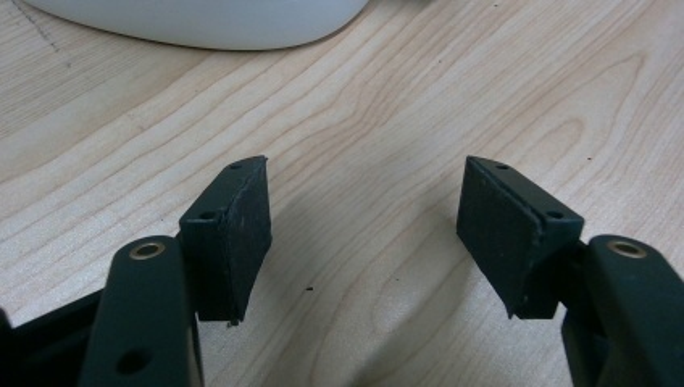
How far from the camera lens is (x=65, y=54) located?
138 millimetres

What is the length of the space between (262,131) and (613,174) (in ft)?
0.396

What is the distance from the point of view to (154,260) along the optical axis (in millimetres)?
65

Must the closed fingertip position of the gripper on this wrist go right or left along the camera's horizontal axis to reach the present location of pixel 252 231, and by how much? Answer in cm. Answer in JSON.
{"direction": "left", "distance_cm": 3.1}

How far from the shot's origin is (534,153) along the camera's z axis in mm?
120

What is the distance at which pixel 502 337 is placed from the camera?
0.094 m

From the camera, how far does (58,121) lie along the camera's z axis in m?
0.124

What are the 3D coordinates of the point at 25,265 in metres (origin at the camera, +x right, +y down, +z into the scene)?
(-0.092, 0.021, 0.101)

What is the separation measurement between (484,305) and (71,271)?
0.118 metres

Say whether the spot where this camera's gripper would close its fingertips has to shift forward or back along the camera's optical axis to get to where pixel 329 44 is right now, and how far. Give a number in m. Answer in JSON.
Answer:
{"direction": "forward", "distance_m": 0.030}

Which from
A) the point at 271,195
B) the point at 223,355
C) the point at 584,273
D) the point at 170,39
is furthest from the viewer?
the point at 170,39

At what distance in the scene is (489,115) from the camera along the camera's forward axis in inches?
5.01

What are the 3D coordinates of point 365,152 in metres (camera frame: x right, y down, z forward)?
(0.008, -0.014, 0.120)

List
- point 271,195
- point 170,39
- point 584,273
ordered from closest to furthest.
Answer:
point 584,273 < point 271,195 < point 170,39

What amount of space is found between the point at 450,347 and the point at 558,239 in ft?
0.150

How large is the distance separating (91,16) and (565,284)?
184 mm

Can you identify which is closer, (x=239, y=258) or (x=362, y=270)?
(x=239, y=258)

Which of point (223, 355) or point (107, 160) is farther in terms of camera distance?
point (107, 160)

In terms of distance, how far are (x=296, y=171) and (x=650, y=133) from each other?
0.417 ft

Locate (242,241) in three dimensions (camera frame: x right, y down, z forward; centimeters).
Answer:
(-2.2, 1.1, 7.8)

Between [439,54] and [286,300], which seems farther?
[439,54]

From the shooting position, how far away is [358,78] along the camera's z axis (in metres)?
0.134

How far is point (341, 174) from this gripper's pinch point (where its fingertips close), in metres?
0.014

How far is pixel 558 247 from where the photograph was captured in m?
0.063

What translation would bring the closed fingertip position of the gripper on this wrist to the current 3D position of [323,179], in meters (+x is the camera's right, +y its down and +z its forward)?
(-0.016, -0.007, 0.003)

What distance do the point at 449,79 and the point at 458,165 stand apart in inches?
1.50

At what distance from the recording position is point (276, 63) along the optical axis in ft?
0.449
